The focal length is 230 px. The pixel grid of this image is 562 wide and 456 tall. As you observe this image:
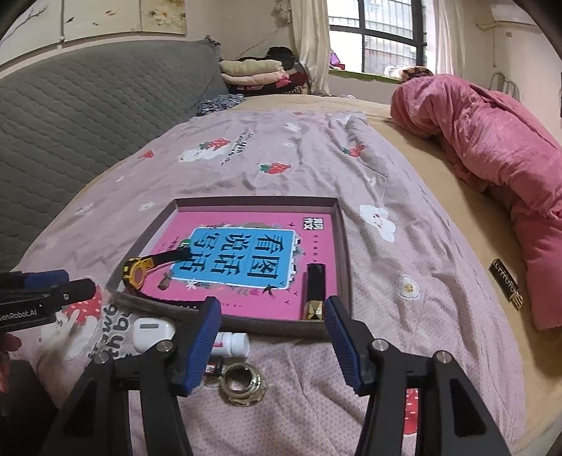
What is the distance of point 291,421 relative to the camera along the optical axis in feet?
0.494

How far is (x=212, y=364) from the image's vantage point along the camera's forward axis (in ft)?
0.593

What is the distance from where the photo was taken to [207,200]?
0.400 meters

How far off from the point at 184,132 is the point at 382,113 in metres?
1.052

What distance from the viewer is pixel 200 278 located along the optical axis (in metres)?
0.279

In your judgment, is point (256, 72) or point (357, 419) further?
point (256, 72)

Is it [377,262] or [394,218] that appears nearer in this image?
[377,262]

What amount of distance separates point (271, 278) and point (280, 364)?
10.8 centimetres

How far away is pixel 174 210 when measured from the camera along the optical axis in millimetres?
404

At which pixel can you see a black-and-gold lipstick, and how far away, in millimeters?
(315, 287), 234 millimeters

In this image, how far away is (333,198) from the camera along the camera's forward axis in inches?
14.49

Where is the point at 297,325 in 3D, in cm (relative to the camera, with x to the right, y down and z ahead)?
(1.6, 9.0, 19.7)

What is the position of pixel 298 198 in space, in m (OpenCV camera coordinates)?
(0.029, -0.049, 0.378)

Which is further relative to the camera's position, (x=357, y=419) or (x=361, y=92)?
(x=361, y=92)

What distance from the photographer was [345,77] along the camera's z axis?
225.7 centimetres

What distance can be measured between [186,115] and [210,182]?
93.3 centimetres

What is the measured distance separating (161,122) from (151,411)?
1.217 metres

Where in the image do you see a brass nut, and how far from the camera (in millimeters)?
(241, 383), 163 millimeters

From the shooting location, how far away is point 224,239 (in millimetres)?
341
